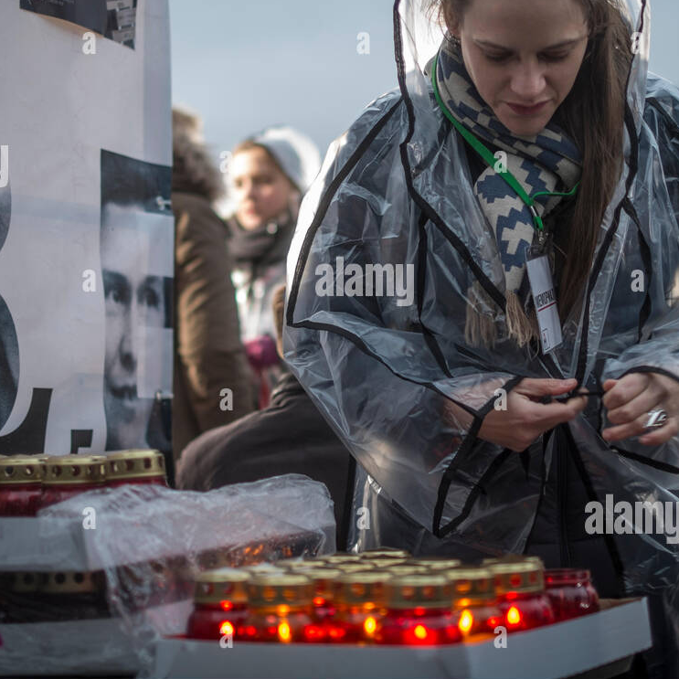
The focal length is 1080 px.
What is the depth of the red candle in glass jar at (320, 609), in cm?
100.5
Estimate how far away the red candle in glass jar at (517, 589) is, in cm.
102.6
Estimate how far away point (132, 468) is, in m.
1.300
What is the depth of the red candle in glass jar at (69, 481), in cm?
124.4
